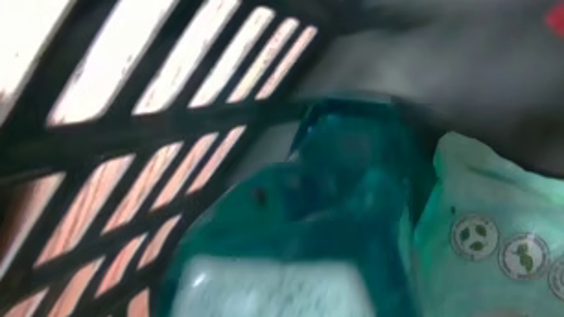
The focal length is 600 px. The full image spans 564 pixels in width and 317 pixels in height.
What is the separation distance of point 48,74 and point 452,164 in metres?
0.130

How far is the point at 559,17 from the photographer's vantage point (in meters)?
0.172

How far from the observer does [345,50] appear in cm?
18.8

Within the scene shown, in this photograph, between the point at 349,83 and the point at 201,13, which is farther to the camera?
the point at 349,83

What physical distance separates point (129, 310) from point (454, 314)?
0.099 meters

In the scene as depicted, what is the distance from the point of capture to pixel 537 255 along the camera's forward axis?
0.166 meters

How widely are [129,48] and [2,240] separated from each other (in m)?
0.036

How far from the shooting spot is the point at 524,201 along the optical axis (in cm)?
16.8

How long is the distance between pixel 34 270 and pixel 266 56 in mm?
68

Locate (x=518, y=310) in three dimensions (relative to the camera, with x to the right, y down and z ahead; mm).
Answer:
(69, 44, 167)

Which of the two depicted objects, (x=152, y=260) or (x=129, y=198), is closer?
(x=129, y=198)

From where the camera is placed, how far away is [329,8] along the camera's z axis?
16.1 centimetres

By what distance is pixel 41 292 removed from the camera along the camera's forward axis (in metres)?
0.123

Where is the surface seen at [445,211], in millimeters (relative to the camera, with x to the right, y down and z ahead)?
(48, 16, 173)

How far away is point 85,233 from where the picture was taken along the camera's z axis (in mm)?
123

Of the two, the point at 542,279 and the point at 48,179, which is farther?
the point at 542,279

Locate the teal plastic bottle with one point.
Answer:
(292, 273)

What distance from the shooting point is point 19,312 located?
12.0cm
